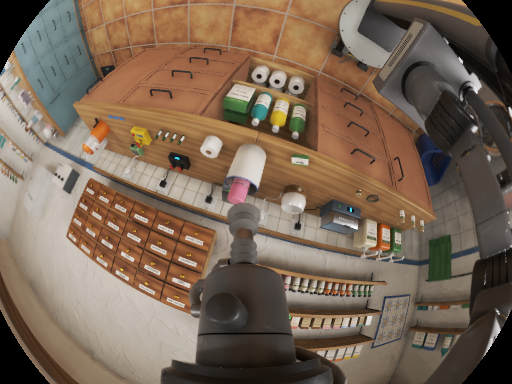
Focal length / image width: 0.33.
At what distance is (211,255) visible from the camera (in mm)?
908

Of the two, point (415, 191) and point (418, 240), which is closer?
point (415, 191)

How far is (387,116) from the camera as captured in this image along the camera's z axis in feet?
3.079

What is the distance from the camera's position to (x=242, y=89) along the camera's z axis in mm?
779

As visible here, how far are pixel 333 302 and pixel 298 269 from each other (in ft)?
1.232

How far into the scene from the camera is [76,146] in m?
0.968

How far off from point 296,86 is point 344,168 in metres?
0.789

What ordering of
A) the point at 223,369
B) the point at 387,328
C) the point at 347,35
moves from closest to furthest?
the point at 223,369
the point at 347,35
the point at 387,328

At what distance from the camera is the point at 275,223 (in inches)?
38.33

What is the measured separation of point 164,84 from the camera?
2.111ft

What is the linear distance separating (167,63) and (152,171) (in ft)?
2.341

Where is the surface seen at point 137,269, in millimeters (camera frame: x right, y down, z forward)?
(-593, 388, 642)

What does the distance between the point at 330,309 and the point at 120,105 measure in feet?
5.486

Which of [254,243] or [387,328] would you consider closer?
[254,243]

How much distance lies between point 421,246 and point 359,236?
1.281 metres

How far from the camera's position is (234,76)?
78.7 centimetres

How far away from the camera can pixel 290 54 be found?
0.899 meters

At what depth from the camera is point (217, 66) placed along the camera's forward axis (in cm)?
77.2

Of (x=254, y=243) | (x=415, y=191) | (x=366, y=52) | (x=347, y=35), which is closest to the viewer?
(x=254, y=243)

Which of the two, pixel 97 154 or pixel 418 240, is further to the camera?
pixel 418 240

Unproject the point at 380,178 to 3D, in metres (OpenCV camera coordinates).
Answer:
(0.579, -0.063, 0.640)

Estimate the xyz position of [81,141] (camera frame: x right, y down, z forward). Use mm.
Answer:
(-1758, -509, 999)

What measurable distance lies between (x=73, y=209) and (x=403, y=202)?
2201mm
